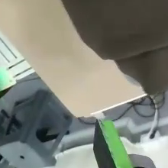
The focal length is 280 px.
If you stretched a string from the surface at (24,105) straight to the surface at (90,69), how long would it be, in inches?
Close to 57.6in.
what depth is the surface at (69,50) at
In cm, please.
51.3cm.
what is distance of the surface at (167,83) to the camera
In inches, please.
It's roughly 8.5in from the lens.
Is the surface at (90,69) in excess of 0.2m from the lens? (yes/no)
Yes
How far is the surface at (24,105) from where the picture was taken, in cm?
It's 192.0cm away.
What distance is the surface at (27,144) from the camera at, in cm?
The surface at (27,144) sits about 158.4cm away.
